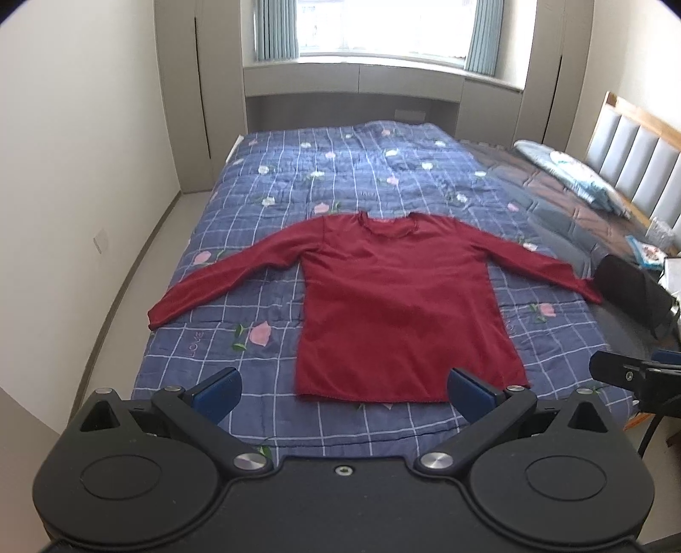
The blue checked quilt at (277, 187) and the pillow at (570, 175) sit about 134.1 cm from each other.
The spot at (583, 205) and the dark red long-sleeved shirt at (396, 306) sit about 115.7 cm from each other.
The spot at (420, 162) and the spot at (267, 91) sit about 114.2 cm from each other.
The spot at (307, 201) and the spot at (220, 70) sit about 135.1 cm from each other.
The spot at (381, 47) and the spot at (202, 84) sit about 143.3 cm from each other.
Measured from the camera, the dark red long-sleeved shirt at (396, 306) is 58.3 cm away.
